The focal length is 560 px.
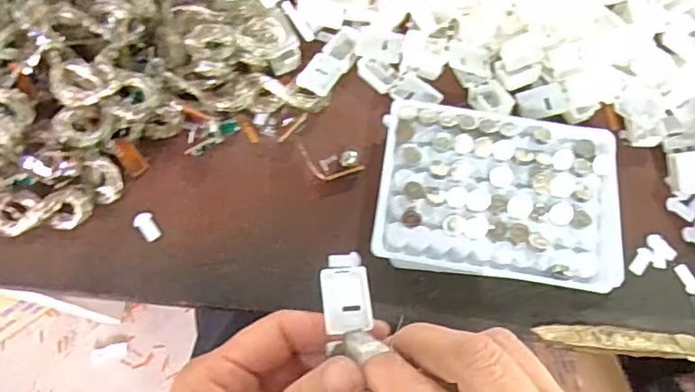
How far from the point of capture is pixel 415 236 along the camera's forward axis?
0.31m

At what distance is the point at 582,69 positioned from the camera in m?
0.34

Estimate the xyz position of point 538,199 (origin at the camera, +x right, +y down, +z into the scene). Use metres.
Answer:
(0.108, 0.002, 0.315)

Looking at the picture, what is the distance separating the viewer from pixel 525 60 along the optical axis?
1.148 feet

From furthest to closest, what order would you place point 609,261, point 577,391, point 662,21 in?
point 577,391, point 662,21, point 609,261

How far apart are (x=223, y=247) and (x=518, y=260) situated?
0.17m

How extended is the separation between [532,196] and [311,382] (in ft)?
0.56

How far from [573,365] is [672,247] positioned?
0.62 metres

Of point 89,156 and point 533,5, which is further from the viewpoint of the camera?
point 533,5

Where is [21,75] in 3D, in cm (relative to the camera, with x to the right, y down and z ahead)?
(-18.2, -6.7, 31.2)

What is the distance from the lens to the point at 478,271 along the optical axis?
306 millimetres

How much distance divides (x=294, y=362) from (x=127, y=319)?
0.86 meters

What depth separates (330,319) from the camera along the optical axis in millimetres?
234

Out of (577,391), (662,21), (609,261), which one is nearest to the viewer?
(609,261)

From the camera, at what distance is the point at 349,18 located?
1.149 feet

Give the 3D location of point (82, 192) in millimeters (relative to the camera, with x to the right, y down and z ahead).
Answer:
(-150, -2, 316)

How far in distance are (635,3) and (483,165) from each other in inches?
6.08

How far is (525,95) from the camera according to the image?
0.35m

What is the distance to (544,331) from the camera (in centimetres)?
31.0

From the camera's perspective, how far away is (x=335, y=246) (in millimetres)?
323

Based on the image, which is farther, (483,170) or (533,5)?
(533,5)

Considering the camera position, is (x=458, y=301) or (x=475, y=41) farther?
(x=475, y=41)

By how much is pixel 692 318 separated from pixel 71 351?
98.2cm
